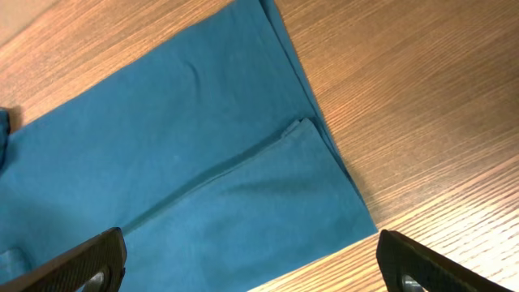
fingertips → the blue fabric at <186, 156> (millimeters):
271
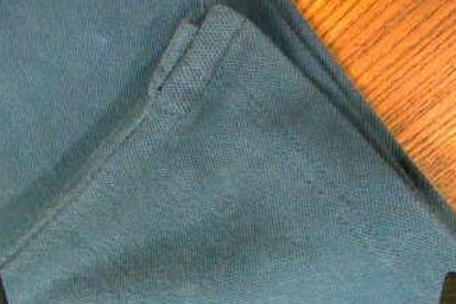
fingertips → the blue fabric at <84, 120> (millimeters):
101
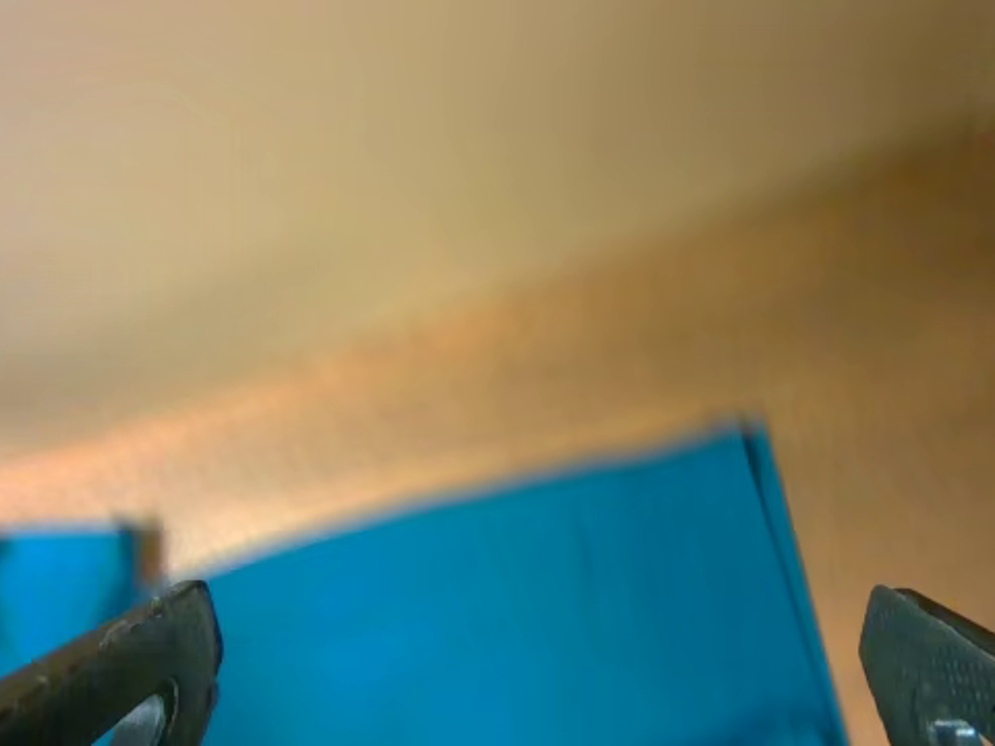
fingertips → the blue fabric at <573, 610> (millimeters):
345
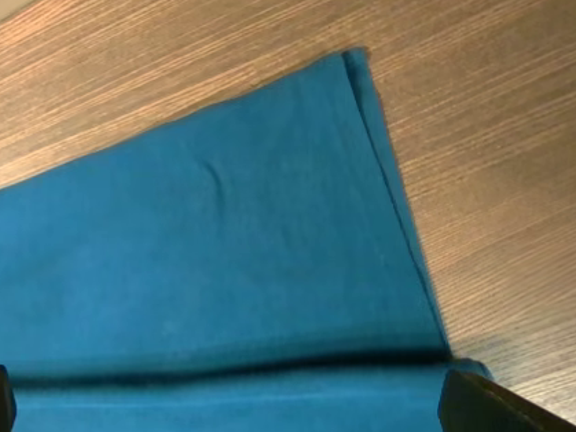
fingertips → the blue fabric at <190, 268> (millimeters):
250
